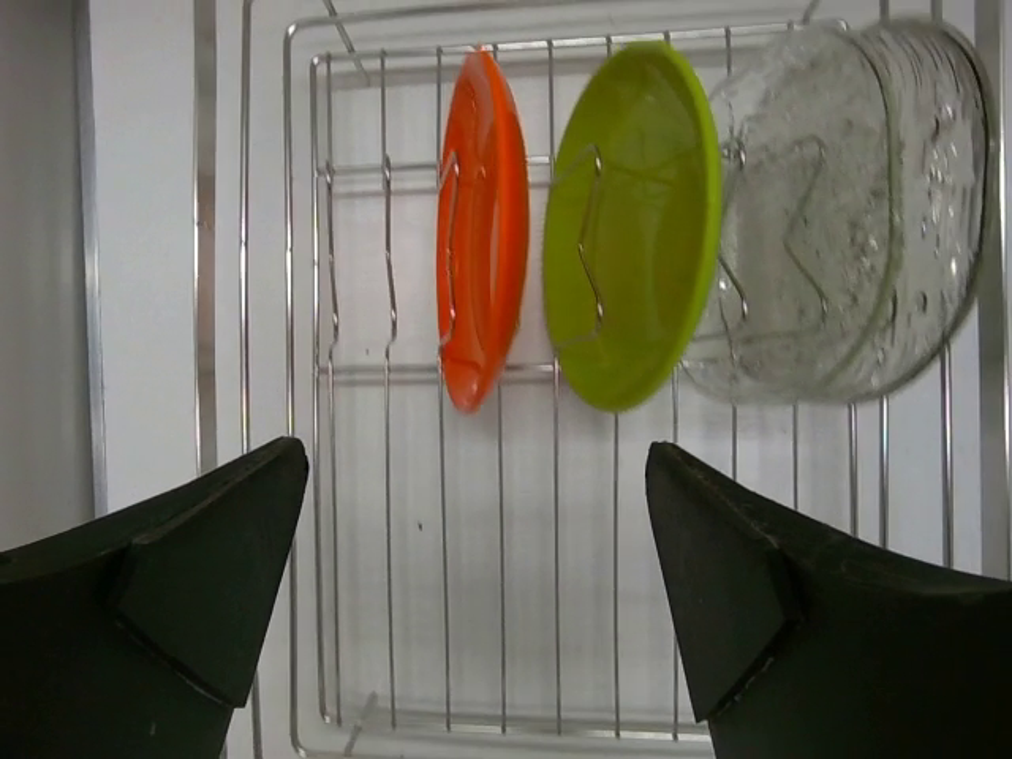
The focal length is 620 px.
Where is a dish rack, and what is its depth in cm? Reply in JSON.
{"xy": [472, 607], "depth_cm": 35.1}
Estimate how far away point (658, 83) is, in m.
0.23
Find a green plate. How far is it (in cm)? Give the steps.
Position in the image: (634, 196)
Endpoints: (618, 412), (646, 43)
Apparent size = √((646 − 618)² + (412 − 43)²) = 370 px
True size ≈ 14.1 cm
Distance = focal length × true size ÷ apparent size = 620 × 14.1 ÷ 370 = 23.6 cm
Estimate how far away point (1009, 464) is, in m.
0.32
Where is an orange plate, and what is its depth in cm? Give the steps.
Position in the image: (483, 233)
Endpoints: (482, 51), (482, 402)
Apparent size = 402 − 51 = 351 px
True size ≈ 13.1 cm
Distance = focal length × true size ÷ apparent size = 620 × 13.1 ÷ 351 = 23.1 cm
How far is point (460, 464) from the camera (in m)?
0.35
